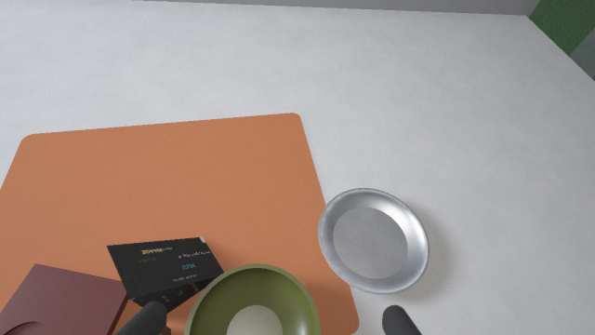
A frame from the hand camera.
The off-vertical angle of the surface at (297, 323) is 60 deg.
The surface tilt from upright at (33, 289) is 90 deg.
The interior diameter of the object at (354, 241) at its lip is 12.8 cm.
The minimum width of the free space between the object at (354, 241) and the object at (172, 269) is 10.9 cm.
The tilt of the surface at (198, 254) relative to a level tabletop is 48 deg.
